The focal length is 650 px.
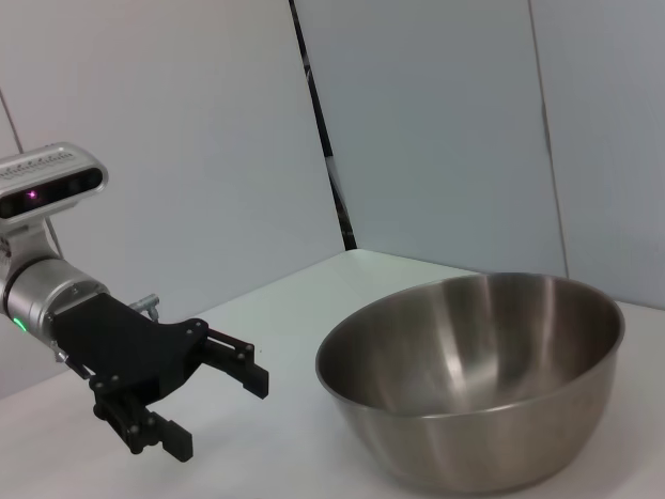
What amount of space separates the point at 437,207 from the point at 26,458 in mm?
542

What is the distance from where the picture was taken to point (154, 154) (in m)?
0.86

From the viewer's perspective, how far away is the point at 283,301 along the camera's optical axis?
0.89 meters

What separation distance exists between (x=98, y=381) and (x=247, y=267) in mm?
547

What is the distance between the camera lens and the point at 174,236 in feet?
2.92

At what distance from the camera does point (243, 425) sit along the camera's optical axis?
599mm

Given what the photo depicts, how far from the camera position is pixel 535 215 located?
2.309 ft

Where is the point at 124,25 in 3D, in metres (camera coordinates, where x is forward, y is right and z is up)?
(0.817, -0.259, 0.280)

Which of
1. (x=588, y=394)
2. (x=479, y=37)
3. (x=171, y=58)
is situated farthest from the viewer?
(x=171, y=58)

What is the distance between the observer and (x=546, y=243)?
70.7 centimetres

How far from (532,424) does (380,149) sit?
1.854 ft

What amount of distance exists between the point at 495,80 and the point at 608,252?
210 millimetres

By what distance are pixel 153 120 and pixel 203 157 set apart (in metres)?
0.08

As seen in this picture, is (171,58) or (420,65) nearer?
(420,65)

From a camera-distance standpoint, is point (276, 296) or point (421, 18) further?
point (276, 296)

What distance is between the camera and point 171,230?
88.5 cm

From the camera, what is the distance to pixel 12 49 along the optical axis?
2.476 ft

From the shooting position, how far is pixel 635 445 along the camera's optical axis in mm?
454

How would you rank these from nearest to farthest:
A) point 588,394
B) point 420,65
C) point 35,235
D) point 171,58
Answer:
1. point 588,394
2. point 35,235
3. point 420,65
4. point 171,58

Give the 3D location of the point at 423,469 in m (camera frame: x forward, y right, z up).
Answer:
(0.418, 0.059, -0.142)

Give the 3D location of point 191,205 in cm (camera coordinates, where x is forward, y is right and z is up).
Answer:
(89.7, -19.4, 6.1)

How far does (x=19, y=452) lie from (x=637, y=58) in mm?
682

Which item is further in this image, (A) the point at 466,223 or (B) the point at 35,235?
(A) the point at 466,223
